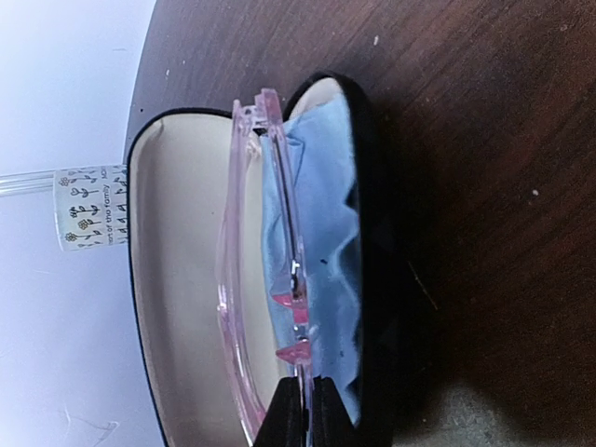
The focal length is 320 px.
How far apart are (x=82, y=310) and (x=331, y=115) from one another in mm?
596

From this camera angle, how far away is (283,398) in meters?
0.077

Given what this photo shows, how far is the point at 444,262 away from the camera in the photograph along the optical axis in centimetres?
8.8

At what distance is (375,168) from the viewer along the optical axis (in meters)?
0.087

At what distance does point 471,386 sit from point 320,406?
0.163ft

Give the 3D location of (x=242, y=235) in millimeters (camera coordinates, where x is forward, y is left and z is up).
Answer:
(119, 23, -5)

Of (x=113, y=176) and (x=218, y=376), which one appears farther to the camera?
(x=113, y=176)

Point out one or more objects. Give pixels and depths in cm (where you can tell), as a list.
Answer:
- blue cloth (326, 233): 9.3 cm
- pink glasses (228, 280)
- open black case (177, 280): 11.4 cm

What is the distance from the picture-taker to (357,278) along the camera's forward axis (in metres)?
0.085

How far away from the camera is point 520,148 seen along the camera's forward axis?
6.6 centimetres

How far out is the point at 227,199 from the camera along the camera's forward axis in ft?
0.394

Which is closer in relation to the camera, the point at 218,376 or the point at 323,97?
the point at 323,97

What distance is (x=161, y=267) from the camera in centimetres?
11.1

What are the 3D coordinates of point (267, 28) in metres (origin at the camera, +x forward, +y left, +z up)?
(0.142, 0.018, 0.099)

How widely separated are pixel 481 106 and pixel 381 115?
0.035m

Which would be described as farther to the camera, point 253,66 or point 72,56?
point 72,56

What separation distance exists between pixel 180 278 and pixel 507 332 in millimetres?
113

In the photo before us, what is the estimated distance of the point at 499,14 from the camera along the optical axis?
6.1cm
